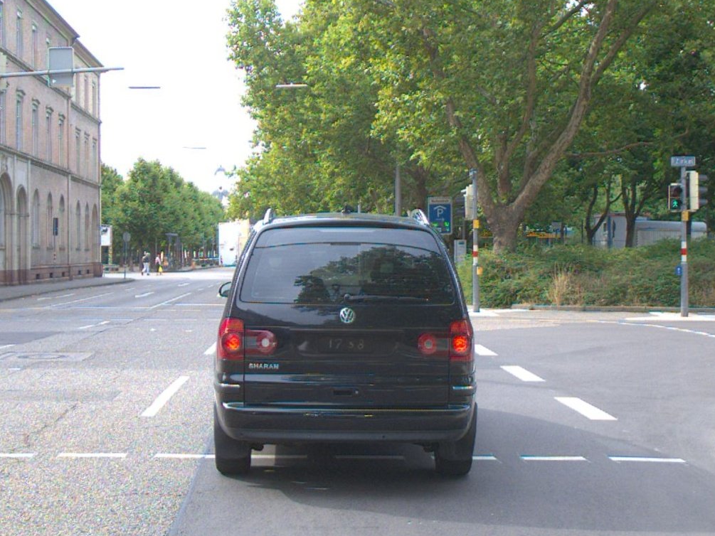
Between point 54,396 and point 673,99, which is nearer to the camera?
point 54,396

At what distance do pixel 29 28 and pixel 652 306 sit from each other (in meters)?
37.9

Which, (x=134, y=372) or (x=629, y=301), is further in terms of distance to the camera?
(x=629, y=301)

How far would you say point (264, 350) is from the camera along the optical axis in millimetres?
6822

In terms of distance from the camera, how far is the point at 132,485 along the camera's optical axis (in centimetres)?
731

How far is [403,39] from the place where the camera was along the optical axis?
30.5 metres

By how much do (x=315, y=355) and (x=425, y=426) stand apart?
77cm

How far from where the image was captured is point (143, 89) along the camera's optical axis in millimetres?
48867

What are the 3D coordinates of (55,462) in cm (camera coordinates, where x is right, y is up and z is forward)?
(-213, -130, 807)

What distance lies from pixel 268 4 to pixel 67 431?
4268 cm

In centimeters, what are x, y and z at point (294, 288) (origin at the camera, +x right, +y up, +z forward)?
(-40, -13, 725)

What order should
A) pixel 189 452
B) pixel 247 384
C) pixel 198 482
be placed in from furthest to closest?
pixel 189 452
pixel 198 482
pixel 247 384

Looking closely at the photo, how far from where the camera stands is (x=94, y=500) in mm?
6908

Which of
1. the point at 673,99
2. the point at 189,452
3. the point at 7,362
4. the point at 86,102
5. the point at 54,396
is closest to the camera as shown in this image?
the point at 189,452

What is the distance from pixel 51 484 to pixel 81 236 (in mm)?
65475

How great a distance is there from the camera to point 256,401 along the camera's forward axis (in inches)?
267

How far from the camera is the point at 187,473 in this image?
7.68 metres

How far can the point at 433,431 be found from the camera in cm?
686

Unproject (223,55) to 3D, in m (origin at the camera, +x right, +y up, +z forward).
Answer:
(-5.88, 8.91, 50.10)

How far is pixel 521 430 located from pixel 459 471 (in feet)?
7.80

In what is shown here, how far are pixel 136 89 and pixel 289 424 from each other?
4379 cm

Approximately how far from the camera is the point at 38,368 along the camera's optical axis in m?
14.3

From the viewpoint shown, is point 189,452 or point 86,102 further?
point 86,102
